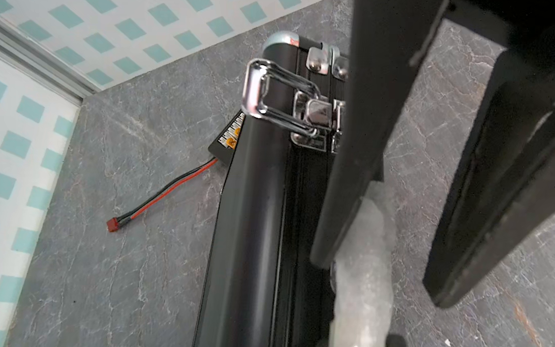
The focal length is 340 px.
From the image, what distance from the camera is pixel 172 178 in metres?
0.460

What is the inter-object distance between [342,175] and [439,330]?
0.228 metres

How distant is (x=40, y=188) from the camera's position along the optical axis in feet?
1.961

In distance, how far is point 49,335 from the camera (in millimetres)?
444

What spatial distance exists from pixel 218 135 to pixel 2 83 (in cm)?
36.4

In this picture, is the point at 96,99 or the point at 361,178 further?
the point at 96,99

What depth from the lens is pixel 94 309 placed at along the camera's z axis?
428mm

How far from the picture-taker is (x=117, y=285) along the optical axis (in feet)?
1.401

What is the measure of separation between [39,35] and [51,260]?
31.9 cm

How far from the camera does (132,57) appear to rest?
0.631m

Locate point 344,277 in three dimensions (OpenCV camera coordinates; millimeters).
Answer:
(18, 25, 88)

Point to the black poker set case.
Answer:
(248,251)

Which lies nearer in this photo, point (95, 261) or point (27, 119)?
point (95, 261)

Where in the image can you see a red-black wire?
(163,191)

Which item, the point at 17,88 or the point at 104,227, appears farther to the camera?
the point at 17,88

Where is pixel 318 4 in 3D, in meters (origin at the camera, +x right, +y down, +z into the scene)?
(0.061, -0.220, 0.470)

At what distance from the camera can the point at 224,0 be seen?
536 millimetres

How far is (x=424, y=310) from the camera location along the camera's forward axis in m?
0.250

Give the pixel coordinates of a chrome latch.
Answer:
(280, 103)

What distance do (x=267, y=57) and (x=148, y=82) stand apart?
471mm
